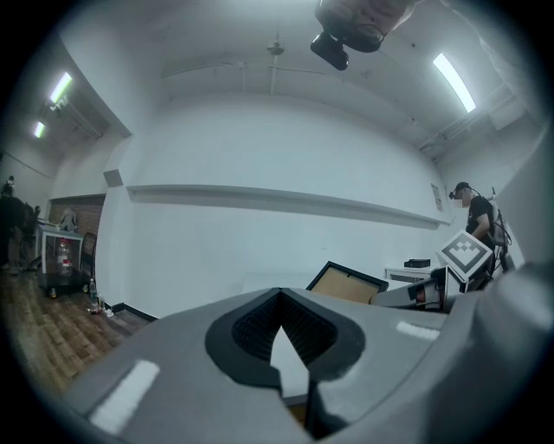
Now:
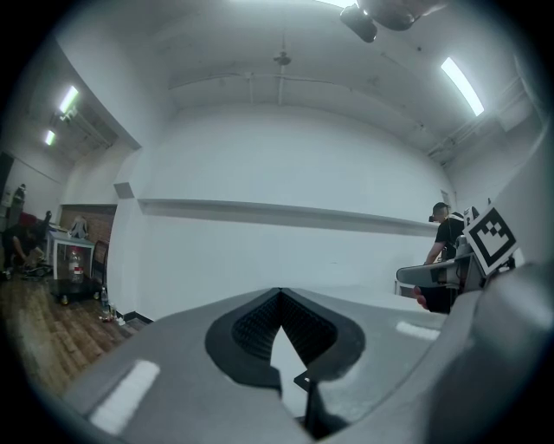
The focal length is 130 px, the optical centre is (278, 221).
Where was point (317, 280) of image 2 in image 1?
[307, 266]
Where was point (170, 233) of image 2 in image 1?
[160, 220]
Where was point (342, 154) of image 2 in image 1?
[333, 143]
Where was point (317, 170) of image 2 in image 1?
[307, 156]
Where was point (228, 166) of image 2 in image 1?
[218, 152]
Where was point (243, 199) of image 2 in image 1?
[233, 183]
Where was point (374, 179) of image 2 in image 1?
[365, 168]
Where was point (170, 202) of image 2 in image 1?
[160, 188]
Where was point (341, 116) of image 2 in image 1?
[333, 107]
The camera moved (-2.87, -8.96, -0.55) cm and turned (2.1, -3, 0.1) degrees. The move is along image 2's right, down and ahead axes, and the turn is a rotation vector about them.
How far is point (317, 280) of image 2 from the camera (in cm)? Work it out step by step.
In image 1: (307, 266)
Lens distortion: small
With the camera's turn undone = (307, 266) rotated by (-2.1, 3, -0.1) degrees = (315, 272)
Disparity in y = 272 - 280 = -8 px, too small to triangulate
Depth ~ 108.1 cm
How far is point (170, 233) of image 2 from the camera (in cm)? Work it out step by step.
In image 1: (160, 220)
Lens distortion: too large to triangulate
Depth ~ 108.3 cm
